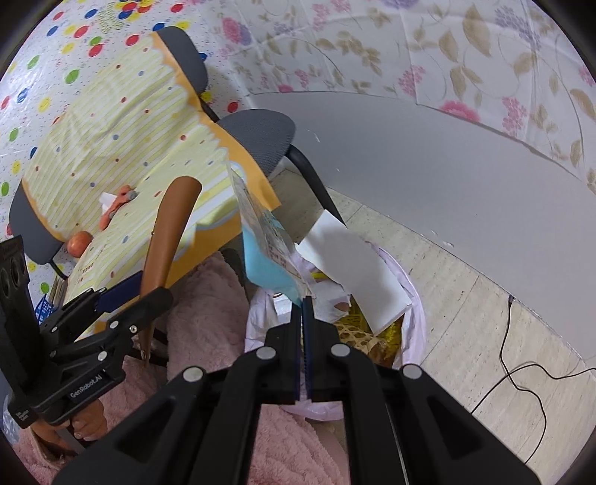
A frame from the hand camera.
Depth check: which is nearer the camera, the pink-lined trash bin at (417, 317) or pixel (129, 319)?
pixel (129, 319)
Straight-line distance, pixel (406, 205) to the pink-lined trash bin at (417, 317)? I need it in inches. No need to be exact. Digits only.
16
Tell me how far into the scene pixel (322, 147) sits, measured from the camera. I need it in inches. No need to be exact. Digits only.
27
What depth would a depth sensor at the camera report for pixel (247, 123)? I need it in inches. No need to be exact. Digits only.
13
